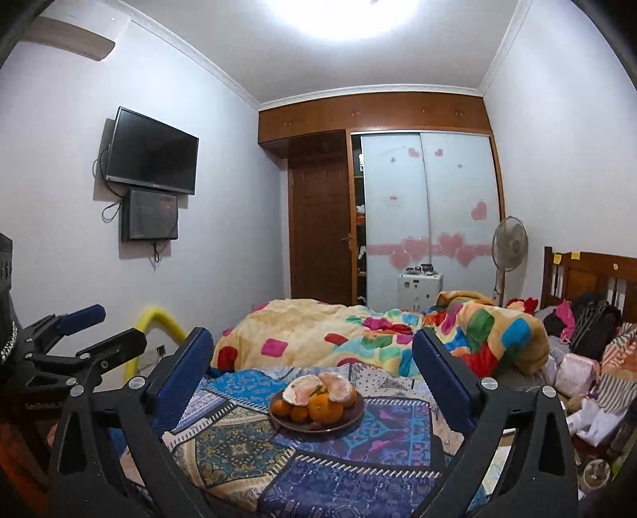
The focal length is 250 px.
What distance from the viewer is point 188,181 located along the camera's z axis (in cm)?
145.4

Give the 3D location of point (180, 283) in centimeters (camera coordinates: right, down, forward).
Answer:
(-88.9, 12.7, 151.2)

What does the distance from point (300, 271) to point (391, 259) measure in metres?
1.29

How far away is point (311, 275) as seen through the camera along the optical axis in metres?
3.09

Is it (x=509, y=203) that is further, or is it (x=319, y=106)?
(x=319, y=106)

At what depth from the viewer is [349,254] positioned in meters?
2.90

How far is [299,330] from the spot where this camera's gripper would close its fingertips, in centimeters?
88.9

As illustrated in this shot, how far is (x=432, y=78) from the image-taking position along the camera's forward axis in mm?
1700

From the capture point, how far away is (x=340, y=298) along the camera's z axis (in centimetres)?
295.4

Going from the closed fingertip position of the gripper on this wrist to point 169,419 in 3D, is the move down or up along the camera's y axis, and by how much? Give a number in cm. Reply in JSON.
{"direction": "down", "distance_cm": 2.2}

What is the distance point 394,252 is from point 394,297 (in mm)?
420

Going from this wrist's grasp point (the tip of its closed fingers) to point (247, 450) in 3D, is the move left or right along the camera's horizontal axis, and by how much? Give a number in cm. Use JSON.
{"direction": "left", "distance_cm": 10.8}

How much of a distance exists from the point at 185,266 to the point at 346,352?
1.31 meters

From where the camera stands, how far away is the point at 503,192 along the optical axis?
1.76 m

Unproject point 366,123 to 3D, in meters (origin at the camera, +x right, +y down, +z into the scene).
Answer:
(0.544, -1.399, 2.128)

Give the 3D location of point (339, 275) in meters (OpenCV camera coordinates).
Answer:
(0.331, 0.133, 2.953)

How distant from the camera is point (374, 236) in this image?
2266 mm

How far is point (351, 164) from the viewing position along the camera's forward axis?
7.354 ft

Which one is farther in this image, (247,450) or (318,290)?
(318,290)

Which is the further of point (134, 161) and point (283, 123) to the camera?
point (283, 123)

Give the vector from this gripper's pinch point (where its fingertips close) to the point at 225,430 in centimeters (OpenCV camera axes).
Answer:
(-16.4, 27.6, 23.8)

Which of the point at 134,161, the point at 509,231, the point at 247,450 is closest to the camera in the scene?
the point at 247,450

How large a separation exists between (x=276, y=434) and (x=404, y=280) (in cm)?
171.3

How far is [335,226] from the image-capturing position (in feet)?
9.65

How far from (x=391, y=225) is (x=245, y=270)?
1462 mm

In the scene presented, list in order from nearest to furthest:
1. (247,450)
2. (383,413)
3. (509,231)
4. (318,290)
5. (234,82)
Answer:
(247,450), (383,413), (509,231), (234,82), (318,290)

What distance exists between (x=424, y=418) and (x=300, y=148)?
2.91 metres
